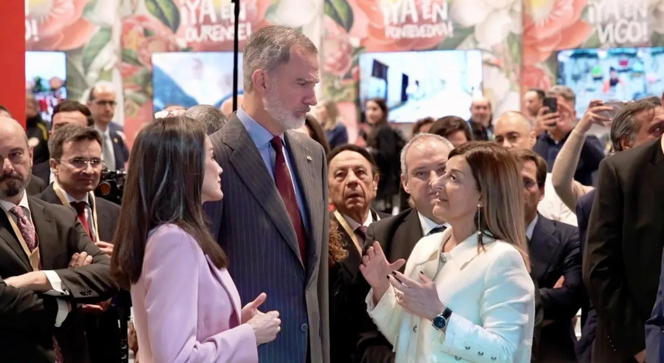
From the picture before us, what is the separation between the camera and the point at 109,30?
12.0 meters

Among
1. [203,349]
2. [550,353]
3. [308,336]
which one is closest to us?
[203,349]

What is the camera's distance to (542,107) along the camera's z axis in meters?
7.46

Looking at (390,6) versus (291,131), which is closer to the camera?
(291,131)

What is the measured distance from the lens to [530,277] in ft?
9.66

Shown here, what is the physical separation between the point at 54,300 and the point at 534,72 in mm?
9025

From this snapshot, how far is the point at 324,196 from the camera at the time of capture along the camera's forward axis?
10.4 ft

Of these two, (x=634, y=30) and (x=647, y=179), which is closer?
(x=647, y=179)

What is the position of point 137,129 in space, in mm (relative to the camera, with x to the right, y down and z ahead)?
(-2575, -689, 12211)

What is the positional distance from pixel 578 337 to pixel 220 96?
24.0 ft

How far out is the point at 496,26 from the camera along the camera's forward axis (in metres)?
11.6

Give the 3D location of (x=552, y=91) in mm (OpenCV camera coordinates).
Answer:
(2150, -879, 9016)

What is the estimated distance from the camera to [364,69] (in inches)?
472

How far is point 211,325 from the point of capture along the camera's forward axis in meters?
2.37

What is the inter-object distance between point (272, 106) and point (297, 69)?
0.49ft

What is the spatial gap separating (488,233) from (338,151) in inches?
74.8

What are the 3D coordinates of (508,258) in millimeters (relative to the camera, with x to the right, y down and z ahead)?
(553, 242, 2902)

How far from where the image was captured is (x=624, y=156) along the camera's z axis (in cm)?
349

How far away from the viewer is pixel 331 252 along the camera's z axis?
394 centimetres

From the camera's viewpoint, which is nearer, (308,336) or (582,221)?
(308,336)

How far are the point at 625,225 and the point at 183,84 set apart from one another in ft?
30.6

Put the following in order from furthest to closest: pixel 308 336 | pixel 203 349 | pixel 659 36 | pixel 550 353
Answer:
pixel 659 36
pixel 550 353
pixel 308 336
pixel 203 349

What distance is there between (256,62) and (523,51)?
29.7ft
